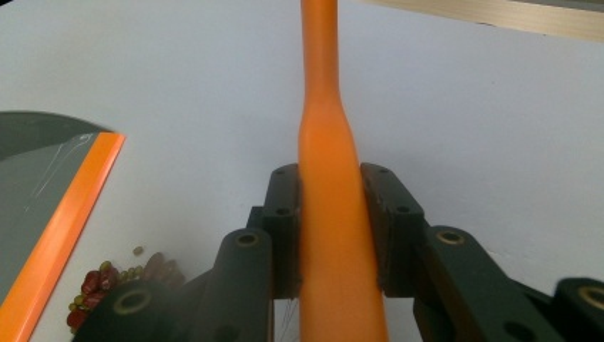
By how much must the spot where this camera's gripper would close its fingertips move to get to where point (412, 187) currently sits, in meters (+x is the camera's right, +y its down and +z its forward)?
(0.056, 0.003, 0.068)

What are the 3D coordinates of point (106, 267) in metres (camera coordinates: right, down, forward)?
(-0.102, 0.051, 0.161)

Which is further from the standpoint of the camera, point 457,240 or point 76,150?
point 76,150

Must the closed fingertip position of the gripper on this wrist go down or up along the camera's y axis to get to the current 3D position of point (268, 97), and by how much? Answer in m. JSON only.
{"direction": "up", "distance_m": 0.063}

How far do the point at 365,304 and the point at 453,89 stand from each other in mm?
209

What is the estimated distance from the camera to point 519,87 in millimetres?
226

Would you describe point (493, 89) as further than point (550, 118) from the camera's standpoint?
Yes

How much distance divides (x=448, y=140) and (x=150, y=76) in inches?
9.72

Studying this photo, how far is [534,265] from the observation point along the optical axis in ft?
0.489

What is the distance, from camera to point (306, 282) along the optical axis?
7.7 cm

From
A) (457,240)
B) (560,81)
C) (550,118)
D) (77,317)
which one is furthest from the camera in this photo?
(560,81)

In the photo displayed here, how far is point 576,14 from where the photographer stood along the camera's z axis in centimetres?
30.9

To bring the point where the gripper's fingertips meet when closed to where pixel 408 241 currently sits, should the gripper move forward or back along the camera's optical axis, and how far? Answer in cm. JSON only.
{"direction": "back", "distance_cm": 3.8}

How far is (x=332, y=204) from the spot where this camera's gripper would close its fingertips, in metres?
0.024

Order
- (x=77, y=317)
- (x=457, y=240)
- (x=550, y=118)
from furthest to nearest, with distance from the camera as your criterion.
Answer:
(x=550, y=118) → (x=77, y=317) → (x=457, y=240)

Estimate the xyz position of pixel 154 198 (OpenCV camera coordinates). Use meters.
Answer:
(-0.090, 0.017, 0.189)

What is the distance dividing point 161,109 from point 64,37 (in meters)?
0.193

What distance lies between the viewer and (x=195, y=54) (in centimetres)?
28.5

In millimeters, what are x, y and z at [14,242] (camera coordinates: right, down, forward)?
(-165, 42, 177)

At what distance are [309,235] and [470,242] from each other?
0.127 ft

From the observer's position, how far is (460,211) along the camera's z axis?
169 mm

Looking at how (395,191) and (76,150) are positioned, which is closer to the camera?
(395,191)

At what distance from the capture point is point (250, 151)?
206 mm

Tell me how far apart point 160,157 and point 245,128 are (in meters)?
0.061

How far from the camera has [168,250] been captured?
0.167 m

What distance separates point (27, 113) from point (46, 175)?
0.086 metres

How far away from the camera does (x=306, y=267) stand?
8.0cm
